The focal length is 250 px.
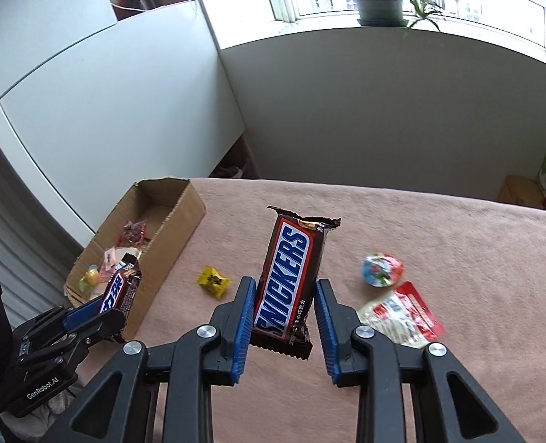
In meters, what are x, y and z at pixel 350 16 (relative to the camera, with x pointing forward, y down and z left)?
(0.914, -1.090, -0.397)

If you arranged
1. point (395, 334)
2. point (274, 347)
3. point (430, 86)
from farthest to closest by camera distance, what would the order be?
point (430, 86), point (395, 334), point (274, 347)

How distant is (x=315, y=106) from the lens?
0.694 metres

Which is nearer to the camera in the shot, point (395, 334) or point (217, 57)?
point (395, 334)

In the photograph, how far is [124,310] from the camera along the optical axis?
0.159 metres

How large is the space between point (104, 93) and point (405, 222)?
585mm

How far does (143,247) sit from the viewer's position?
0.372m

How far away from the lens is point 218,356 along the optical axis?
0.072 m

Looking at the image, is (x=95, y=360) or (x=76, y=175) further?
(x=76, y=175)

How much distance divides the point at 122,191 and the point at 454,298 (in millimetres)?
601

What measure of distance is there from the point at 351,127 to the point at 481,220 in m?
0.542

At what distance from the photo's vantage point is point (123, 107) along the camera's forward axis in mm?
419

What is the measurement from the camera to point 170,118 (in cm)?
54.7

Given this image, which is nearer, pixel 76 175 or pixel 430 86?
pixel 76 175

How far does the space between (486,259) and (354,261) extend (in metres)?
0.175

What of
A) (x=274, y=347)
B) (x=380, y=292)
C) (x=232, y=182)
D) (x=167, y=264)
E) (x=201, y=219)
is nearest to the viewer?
(x=274, y=347)

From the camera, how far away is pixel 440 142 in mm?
600

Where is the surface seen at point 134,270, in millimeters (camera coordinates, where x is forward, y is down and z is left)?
(175, 39, 113)

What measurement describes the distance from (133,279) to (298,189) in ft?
0.892

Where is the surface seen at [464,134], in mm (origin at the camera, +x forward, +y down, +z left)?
(539, -263, -570)

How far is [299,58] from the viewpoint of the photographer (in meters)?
0.585

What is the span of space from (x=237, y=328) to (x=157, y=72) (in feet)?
2.037

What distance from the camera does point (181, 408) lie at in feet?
0.152
